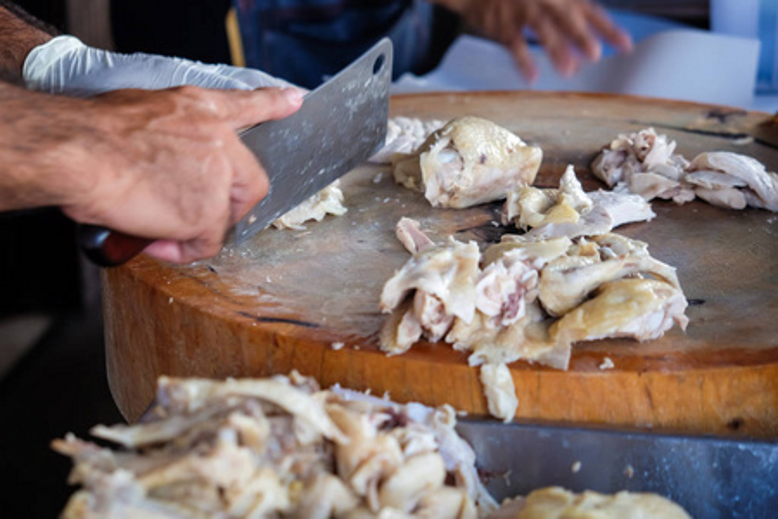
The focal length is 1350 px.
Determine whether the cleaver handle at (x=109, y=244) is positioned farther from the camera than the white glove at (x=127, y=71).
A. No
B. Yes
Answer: A.
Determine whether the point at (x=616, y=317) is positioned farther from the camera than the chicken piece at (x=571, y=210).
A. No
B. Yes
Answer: A.
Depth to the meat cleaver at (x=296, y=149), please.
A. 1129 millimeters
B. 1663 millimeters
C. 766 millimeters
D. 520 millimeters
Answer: A.
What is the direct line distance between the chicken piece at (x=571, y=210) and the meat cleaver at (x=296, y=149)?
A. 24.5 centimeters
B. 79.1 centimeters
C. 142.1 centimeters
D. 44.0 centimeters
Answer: A.
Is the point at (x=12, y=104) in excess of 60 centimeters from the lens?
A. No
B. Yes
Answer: B.
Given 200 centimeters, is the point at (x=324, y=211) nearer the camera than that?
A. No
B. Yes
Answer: B.
